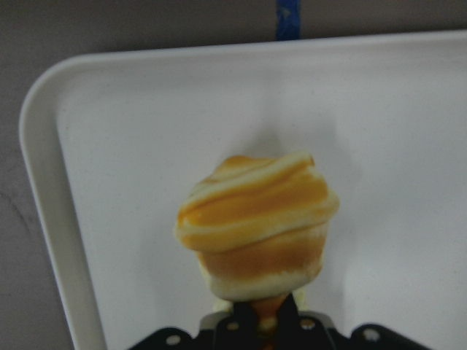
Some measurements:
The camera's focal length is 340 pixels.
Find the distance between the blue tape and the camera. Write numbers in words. Fourteen centimetres.
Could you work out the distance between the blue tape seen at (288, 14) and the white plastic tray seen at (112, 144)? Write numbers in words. Nine centimetres.
